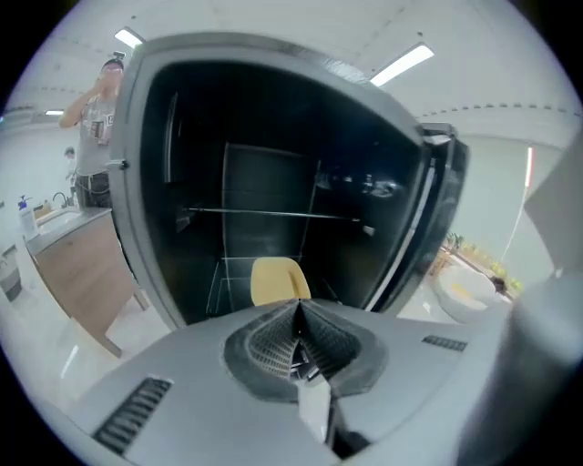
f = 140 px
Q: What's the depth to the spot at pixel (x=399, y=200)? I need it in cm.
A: Estimated at 18 cm.
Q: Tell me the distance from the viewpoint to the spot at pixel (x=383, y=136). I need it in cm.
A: Depth: 14 cm.
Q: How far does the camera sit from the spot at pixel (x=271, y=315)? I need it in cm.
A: Depth: 8 cm.
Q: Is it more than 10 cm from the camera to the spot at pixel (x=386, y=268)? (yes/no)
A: yes
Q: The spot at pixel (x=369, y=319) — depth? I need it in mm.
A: Looks like 65 mm.
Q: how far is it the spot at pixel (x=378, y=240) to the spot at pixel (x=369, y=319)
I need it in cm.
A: roughly 19 cm
